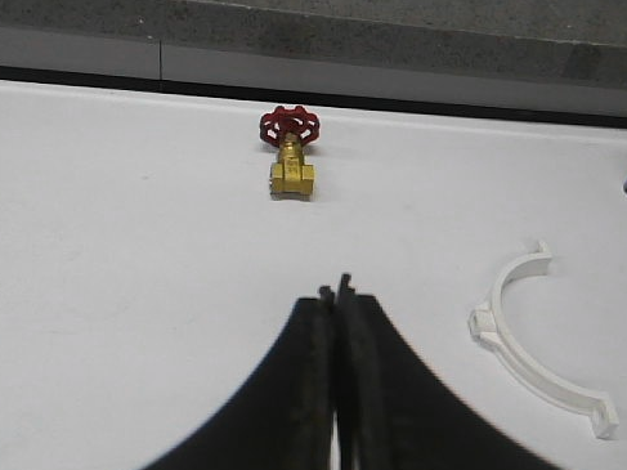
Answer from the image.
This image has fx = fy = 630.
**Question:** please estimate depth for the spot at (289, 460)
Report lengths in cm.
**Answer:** 7.0 centimeters

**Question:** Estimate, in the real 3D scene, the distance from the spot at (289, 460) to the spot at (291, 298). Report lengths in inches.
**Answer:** 14.7 inches

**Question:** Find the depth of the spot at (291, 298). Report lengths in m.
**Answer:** 0.443 meters

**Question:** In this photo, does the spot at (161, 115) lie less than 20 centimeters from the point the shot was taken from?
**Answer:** No

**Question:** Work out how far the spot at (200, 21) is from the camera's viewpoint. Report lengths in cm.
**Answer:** 53.8 centimeters

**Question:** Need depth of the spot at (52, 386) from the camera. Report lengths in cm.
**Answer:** 37.7 centimeters

